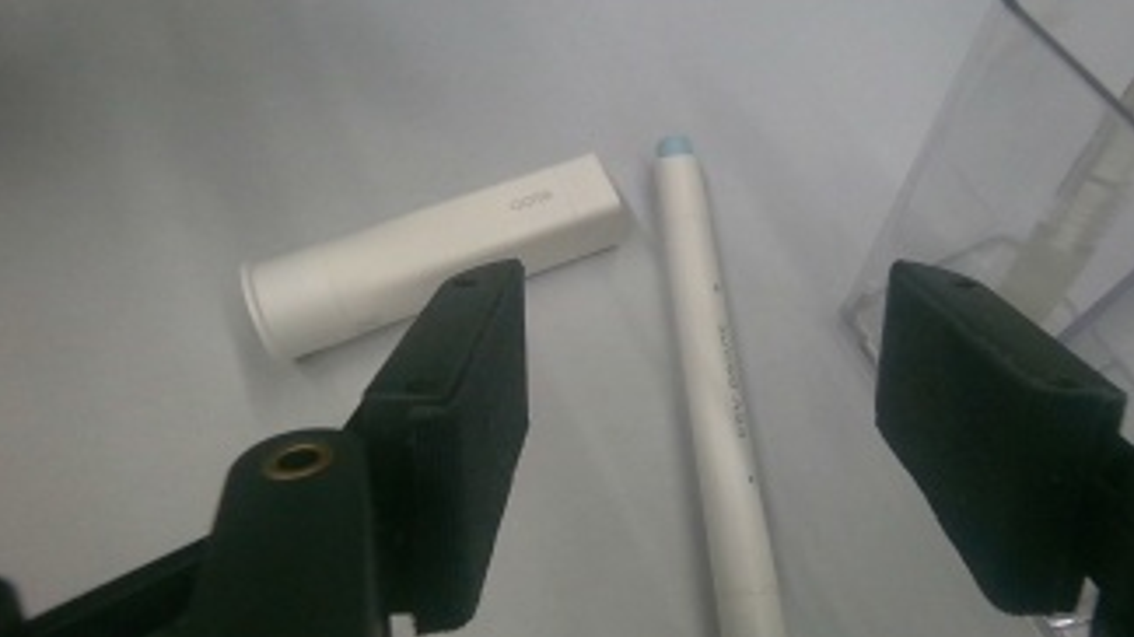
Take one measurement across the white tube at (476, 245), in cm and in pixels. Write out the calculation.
True size ≈ 8.9 cm
Edge pixels: (254, 318), (620, 199)
Apparent size = √((620 − 254)² + (318 − 199)²) = 385 px
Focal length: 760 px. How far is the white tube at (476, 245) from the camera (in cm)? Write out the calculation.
Depth = focal length × true size / apparent size = 760 × 8.9 / 385 = 17.6 cm
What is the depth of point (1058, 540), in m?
0.068
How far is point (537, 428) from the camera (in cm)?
18.0
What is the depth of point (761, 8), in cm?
25.2
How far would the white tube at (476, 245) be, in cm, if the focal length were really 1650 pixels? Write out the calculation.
Depth = focal length × true size / apparent size = 1650 × 8.9 / 385 = 38.1 cm
